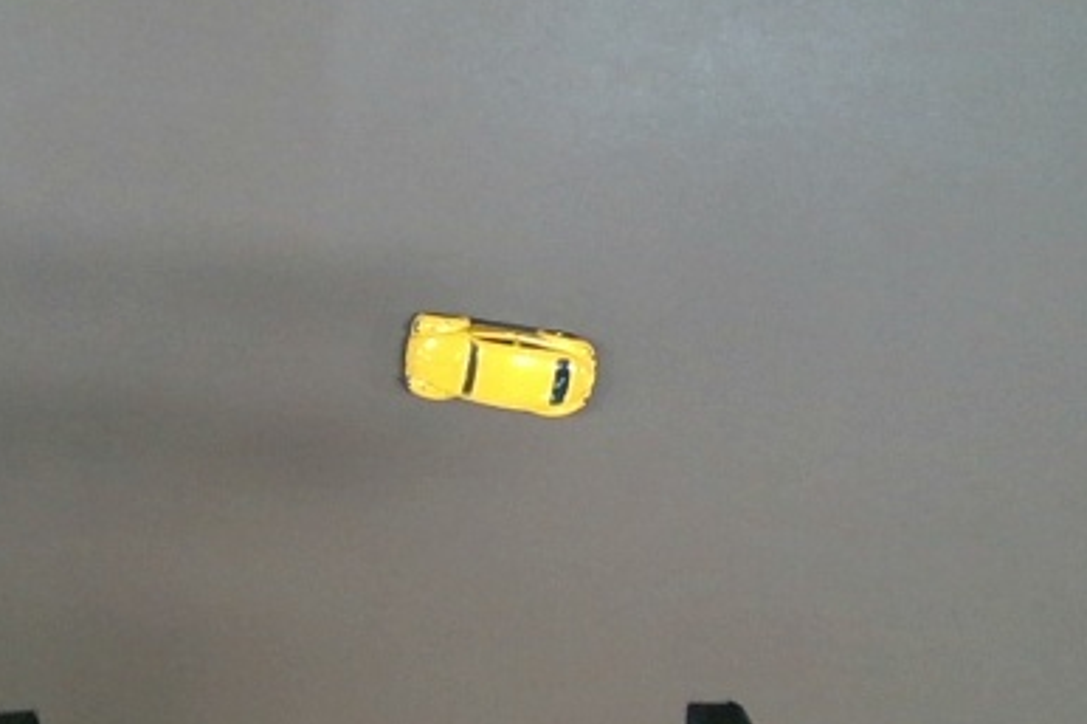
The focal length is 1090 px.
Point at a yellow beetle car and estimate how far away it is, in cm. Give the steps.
Position in the image: (499, 364)
Edge pixels: (407, 352), (594, 379)
Apparent span = √((594 − 407)² + (379 − 352)²) = 189 px
Actual span ≈ 10.2 cm
Depth = focal length × actual span / apparent span = 1090 × 10.2 / 189 = 58.8 cm
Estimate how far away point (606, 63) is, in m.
0.600
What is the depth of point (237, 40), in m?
0.610
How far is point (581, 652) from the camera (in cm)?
65.9
